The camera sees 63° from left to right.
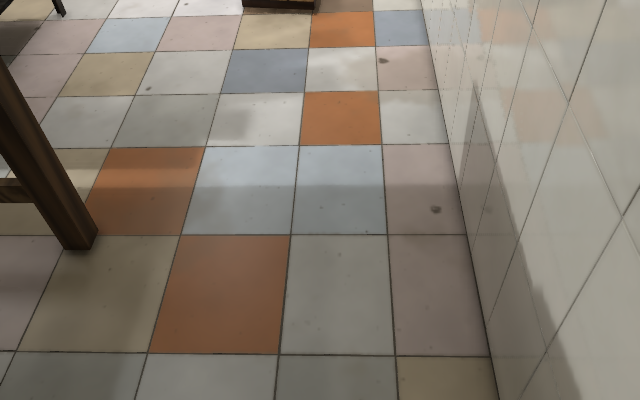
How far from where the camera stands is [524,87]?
2.883ft

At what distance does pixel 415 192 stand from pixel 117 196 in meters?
0.837

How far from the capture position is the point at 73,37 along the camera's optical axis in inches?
83.08

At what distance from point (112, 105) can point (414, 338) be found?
4.191 ft

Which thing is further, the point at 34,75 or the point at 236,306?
the point at 34,75

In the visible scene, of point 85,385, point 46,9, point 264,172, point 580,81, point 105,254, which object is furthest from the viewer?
point 46,9

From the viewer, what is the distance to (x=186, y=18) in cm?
217.1

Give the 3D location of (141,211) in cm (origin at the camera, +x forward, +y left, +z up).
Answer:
(143.7, 49.0, -3.2)

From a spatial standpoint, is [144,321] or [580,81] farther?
[144,321]

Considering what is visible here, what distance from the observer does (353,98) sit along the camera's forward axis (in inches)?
68.46

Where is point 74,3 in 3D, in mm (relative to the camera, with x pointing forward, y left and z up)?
(2316, 1088, 870)

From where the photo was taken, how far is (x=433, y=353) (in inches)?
43.80

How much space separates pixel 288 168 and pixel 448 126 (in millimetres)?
498

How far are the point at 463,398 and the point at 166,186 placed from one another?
0.961m

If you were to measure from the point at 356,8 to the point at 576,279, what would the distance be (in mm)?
1737

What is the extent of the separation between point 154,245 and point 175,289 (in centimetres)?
15.9

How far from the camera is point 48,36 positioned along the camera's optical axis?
212.6 cm

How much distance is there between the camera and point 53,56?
2.018 m

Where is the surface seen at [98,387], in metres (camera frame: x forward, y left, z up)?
(1.098, 0.465, -0.394)

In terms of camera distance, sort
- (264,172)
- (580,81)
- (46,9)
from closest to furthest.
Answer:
(580,81)
(264,172)
(46,9)

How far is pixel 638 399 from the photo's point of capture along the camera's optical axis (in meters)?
0.533

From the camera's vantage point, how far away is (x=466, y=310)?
3.867 feet

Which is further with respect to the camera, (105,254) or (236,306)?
(105,254)
